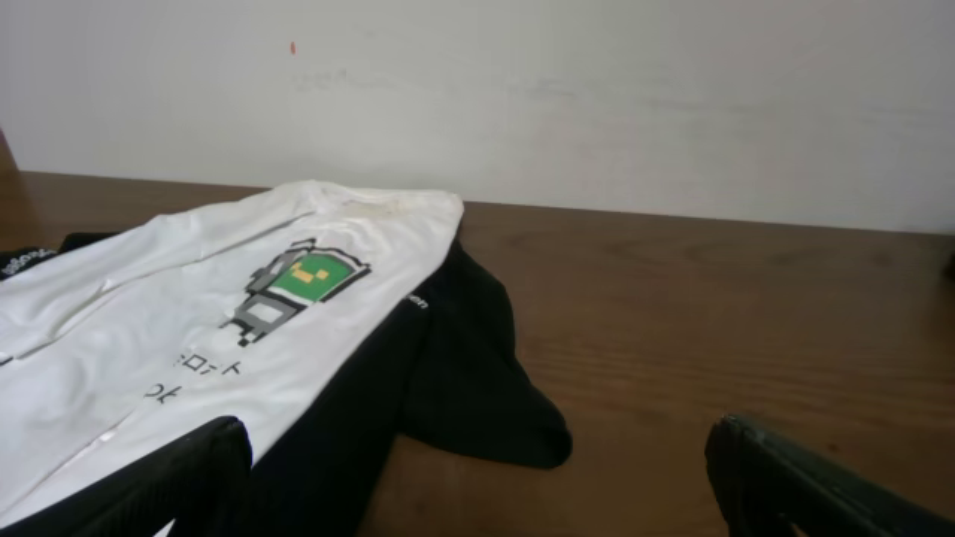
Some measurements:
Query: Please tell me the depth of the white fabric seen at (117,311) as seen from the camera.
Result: 34.8 cm
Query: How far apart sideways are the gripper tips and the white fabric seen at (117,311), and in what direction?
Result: 26.5 cm to the left
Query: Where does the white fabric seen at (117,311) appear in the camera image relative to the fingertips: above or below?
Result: above
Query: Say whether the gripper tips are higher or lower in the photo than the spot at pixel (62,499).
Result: higher
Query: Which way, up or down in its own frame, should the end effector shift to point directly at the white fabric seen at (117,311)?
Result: down
